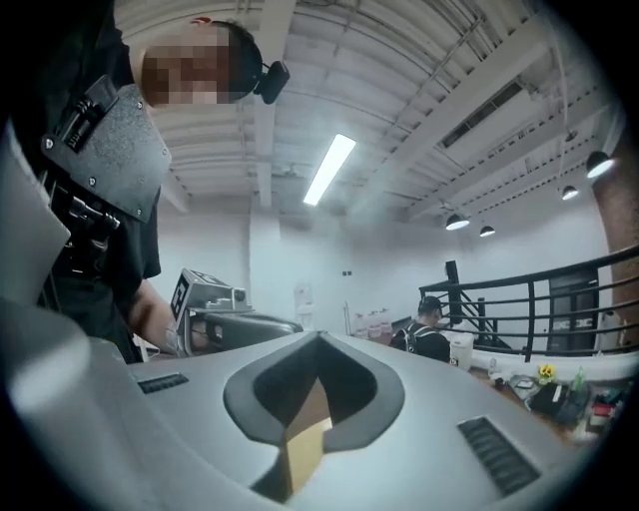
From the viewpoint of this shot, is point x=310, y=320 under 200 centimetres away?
No
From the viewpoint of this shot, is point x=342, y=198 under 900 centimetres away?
Yes
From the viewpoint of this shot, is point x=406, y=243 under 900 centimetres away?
Yes
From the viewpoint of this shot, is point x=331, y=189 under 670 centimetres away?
Yes
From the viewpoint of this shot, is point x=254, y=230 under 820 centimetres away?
Yes
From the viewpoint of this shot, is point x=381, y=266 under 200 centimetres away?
No
